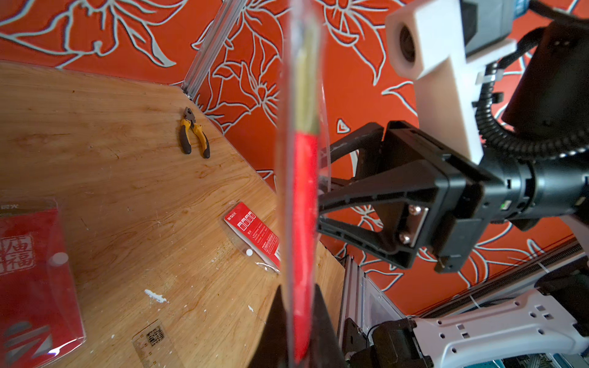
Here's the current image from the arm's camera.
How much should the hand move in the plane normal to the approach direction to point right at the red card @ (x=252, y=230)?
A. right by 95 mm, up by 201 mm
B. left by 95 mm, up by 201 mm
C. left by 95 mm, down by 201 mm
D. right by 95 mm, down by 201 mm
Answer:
C
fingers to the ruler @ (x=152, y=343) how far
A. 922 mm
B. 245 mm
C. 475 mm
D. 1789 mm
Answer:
B
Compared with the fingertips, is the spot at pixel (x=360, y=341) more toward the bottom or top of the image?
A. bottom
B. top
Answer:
A
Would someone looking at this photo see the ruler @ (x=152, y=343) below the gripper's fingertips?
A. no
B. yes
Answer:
B
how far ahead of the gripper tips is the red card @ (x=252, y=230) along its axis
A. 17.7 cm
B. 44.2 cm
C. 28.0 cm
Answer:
C
